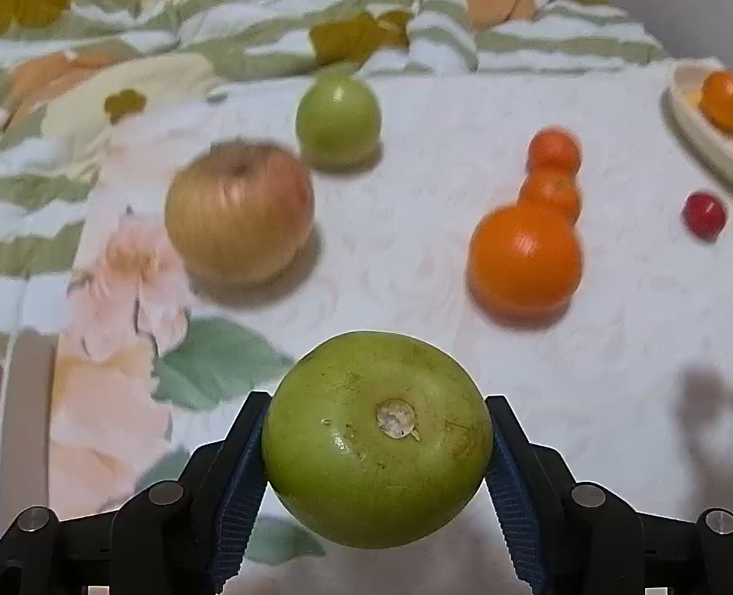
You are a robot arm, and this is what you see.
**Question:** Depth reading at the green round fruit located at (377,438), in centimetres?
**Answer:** 8.5

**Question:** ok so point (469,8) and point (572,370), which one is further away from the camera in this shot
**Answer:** point (469,8)

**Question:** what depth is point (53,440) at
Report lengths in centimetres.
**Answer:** 18.2

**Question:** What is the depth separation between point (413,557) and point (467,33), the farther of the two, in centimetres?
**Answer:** 53.9

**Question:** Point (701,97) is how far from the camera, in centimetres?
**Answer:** 33.3

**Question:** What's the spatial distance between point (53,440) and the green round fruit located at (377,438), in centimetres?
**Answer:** 18.6

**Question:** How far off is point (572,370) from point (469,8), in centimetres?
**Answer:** 80.0

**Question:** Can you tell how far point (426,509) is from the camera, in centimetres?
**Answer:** 8.4

